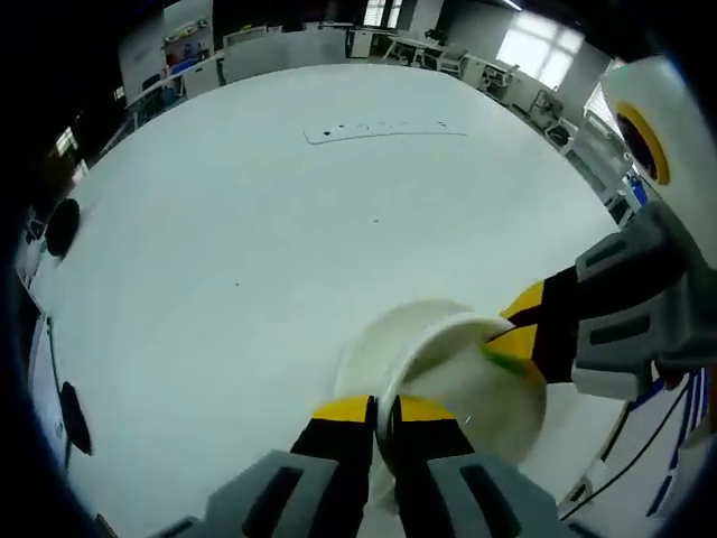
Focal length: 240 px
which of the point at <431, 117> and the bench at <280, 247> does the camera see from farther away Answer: The point at <431, 117> is further.
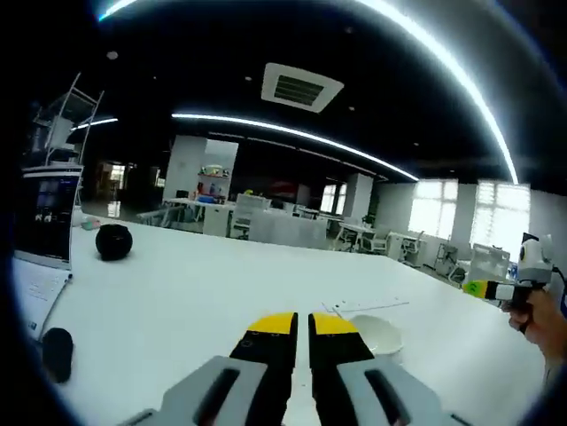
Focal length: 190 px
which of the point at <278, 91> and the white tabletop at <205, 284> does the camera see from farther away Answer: The point at <278, 91> is further.
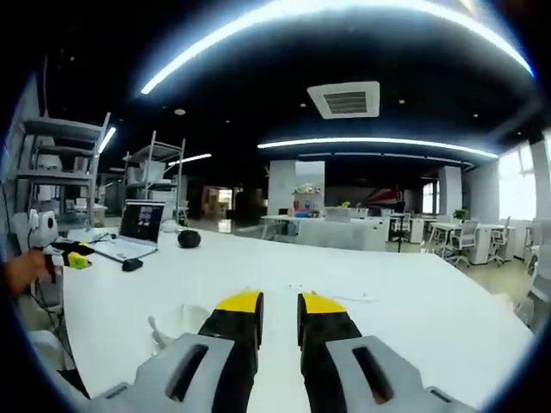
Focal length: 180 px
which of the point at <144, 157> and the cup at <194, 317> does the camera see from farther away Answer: The point at <144, 157> is further.
